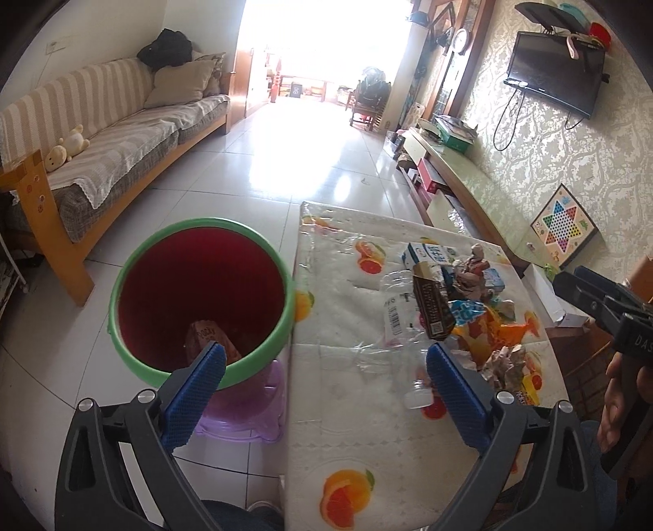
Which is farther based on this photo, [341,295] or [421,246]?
[421,246]

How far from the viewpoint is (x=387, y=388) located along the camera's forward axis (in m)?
0.262

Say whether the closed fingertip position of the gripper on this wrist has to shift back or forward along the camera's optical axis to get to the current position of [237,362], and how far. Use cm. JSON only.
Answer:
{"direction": "forward", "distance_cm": 7.9}

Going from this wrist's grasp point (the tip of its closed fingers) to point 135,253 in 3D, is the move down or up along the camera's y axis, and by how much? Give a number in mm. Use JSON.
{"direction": "up", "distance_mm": 64}

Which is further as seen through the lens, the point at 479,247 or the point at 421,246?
the point at 421,246

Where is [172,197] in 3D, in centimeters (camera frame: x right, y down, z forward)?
(-81.5, -40.7, 109.6)

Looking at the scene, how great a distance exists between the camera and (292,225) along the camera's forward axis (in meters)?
1.133

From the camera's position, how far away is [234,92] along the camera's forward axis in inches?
67.14

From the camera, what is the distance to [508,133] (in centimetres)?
105.9

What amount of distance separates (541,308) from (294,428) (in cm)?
82.1

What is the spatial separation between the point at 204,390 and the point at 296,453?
0.557 feet

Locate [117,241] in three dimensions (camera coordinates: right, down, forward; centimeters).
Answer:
(-93.7, -15.0, 82.2)

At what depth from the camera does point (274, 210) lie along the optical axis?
1180mm

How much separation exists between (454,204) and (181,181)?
1491mm

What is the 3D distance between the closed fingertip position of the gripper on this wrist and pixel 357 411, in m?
0.156

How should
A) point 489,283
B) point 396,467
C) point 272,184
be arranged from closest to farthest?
point 396,467 → point 489,283 → point 272,184

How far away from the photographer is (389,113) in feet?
8.485

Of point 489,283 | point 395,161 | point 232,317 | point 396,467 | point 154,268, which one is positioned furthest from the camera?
point 395,161

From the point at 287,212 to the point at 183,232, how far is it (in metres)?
0.908

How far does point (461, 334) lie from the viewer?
278 mm

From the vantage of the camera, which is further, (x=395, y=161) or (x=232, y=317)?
(x=395, y=161)

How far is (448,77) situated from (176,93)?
2.251m

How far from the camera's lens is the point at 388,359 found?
0.946 ft

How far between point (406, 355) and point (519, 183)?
135.8 cm

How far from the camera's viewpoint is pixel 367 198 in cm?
147.0

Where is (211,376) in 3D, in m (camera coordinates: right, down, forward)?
(-0.048, 0.042, 0.090)

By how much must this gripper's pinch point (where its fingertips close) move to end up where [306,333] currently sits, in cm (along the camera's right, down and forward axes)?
(-2.4, 3.4, 15.9)
